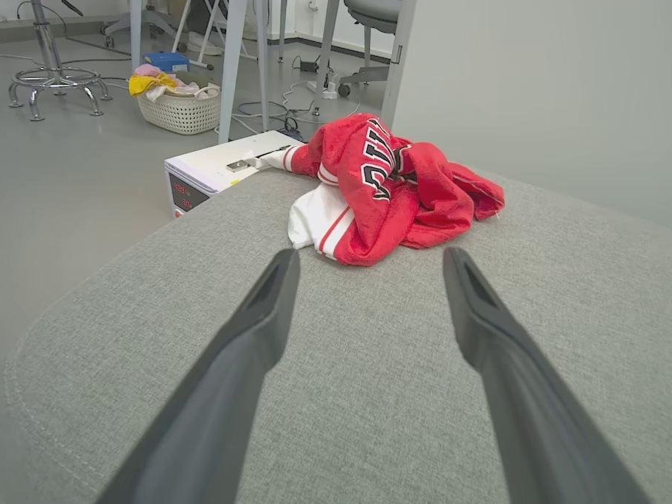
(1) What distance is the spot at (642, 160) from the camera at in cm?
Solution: 57.5cm, roughly.
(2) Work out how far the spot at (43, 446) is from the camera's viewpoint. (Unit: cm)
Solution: 21.1cm from the camera.
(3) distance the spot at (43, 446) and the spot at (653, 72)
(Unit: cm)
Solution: About 82.6cm, straight-line.
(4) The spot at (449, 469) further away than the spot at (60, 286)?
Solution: No
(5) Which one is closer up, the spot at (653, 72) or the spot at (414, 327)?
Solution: Looks like the spot at (414, 327).
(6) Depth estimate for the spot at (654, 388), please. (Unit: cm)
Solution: Roughly 22.1cm.
